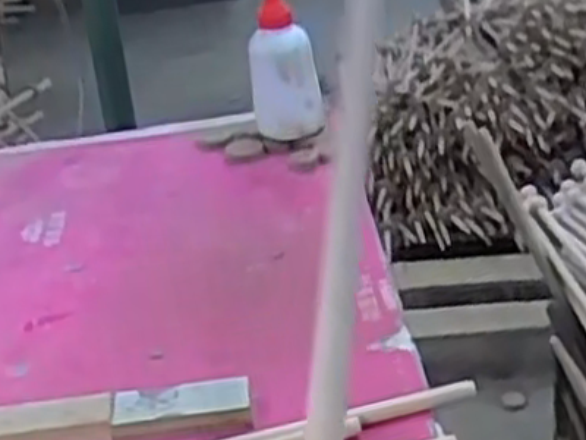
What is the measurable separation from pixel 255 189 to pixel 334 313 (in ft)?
2.007

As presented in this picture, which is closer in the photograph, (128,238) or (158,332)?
(158,332)

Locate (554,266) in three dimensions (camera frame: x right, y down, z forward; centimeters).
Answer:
(26.2, 4.6, 103.8)

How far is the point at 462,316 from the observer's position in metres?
1.627

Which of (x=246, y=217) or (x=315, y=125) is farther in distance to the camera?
(x=315, y=125)

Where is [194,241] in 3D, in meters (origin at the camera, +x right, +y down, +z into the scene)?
(-0.076, 0.016, 0.808)

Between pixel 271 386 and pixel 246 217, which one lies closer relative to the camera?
pixel 271 386

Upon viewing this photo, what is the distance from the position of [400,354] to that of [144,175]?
36.5 cm

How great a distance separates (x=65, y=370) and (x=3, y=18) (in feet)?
7.120

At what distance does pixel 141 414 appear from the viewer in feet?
2.014

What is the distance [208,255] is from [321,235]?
0.299 ft

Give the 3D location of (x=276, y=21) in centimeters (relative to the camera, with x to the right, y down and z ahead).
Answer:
(-1.5, -17.4, 91.0)

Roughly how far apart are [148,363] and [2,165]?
0.375m

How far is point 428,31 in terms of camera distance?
217.7 centimetres

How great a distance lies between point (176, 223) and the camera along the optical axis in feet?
2.729

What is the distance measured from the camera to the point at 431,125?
1.802 meters

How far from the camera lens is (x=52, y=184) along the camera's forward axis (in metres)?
0.947

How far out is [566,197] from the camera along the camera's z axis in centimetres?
108.3

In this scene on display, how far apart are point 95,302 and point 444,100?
116.0 cm

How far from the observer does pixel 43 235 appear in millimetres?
869

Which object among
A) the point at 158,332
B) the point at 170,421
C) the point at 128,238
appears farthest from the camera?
the point at 128,238

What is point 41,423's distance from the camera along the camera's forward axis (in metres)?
0.609

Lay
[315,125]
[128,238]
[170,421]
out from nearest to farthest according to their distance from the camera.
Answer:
1. [170,421]
2. [128,238]
3. [315,125]
